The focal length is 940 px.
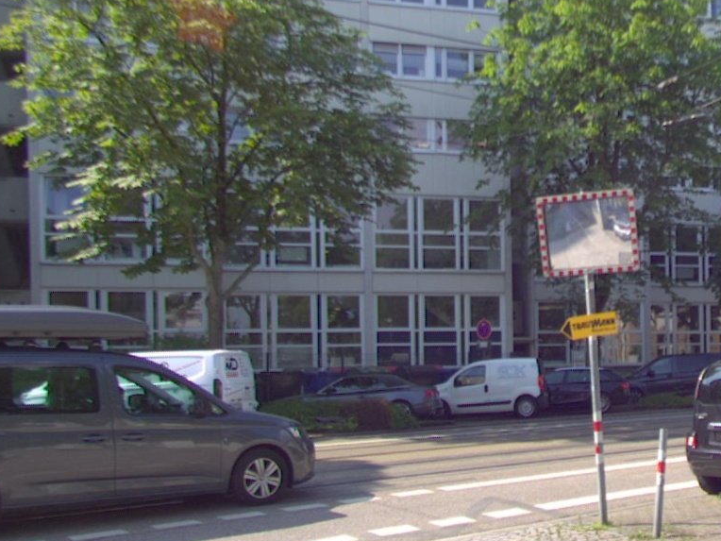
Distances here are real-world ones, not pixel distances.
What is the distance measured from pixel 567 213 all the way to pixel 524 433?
17456 mm

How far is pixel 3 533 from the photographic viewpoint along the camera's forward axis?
9.11 metres

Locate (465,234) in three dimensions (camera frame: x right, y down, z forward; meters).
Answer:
(4.09, -1.38, 36.72)

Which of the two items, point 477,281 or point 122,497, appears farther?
point 477,281

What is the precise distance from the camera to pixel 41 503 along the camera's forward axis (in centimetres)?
898

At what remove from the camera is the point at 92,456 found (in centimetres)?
920

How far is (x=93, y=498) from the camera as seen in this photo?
921cm

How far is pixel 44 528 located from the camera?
9.38m

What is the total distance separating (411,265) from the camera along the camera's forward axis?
36.2 meters

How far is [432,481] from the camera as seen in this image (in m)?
11.4

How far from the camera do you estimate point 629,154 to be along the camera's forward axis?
3106 cm

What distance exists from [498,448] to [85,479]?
7.62 m

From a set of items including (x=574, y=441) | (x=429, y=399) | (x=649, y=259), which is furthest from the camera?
(x=429, y=399)

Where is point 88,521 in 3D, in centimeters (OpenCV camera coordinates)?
(-253, 234, 955)

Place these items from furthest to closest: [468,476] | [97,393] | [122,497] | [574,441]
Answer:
1. [574,441]
2. [468,476]
3. [97,393]
4. [122,497]

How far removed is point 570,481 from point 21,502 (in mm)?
5850

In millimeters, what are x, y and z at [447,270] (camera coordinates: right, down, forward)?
(3370, -37, 36354)

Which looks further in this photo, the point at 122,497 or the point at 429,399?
the point at 429,399

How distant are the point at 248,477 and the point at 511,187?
78.6ft

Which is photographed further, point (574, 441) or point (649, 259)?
point (574, 441)

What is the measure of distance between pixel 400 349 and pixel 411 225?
6.82m

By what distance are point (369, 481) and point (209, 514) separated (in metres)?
2.59

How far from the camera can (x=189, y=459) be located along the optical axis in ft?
31.9
